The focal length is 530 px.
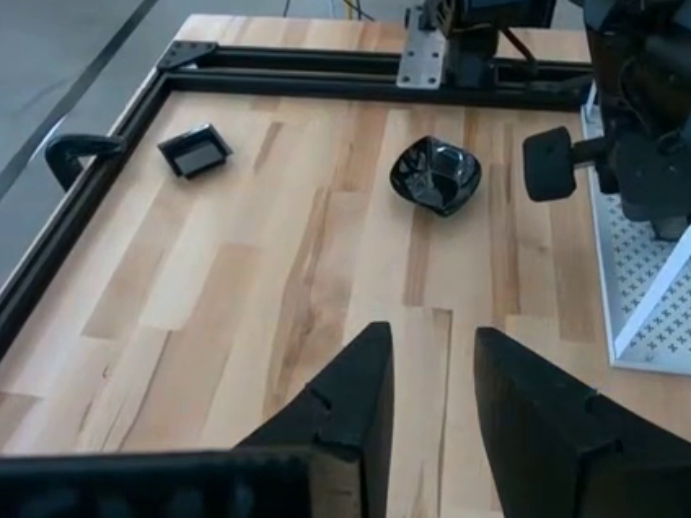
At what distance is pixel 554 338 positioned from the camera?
0.414 m

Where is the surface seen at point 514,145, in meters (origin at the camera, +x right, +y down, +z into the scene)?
(0.182, -0.122, 0.556)

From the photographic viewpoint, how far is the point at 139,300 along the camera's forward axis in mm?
475

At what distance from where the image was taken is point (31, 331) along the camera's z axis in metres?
0.464

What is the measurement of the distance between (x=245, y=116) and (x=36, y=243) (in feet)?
0.828

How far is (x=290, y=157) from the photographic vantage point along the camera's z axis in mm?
572

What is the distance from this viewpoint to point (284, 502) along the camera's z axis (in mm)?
37

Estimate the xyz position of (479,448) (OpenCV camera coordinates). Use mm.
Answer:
(96, 135, 367)

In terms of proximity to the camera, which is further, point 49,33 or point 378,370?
point 49,33

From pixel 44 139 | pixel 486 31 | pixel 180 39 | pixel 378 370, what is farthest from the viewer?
pixel 44 139

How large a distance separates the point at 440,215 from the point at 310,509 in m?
0.477

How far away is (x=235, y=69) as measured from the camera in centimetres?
66.4

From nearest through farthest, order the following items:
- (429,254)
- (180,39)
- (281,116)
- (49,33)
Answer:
(429,254) < (281,116) < (180,39) < (49,33)

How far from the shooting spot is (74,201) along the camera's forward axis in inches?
21.37

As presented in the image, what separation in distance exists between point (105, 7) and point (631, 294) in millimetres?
2943

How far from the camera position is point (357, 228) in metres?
0.504

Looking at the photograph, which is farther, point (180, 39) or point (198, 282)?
point (180, 39)

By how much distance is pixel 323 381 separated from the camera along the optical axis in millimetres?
79

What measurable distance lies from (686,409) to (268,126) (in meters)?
0.491

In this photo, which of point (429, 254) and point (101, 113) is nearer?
point (429, 254)

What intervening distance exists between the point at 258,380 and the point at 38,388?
172 mm

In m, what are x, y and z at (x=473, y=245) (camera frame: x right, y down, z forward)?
(0.118, -0.013, 0.479)

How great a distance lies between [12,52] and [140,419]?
267.3cm
